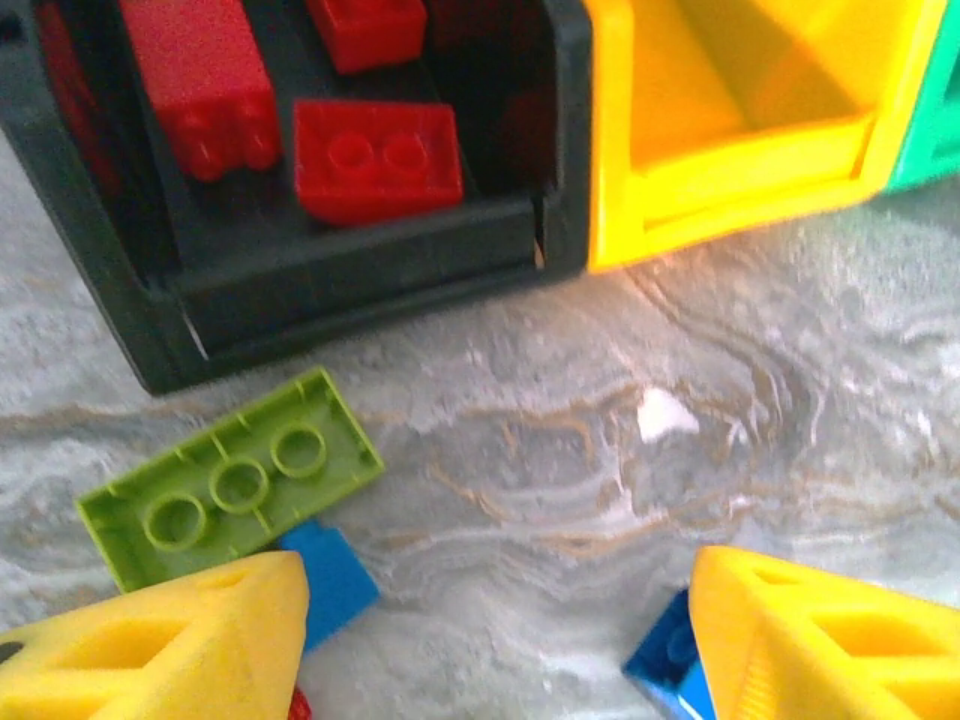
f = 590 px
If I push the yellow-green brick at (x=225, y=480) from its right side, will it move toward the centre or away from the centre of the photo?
away from the centre
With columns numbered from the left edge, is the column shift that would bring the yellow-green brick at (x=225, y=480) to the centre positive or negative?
positive
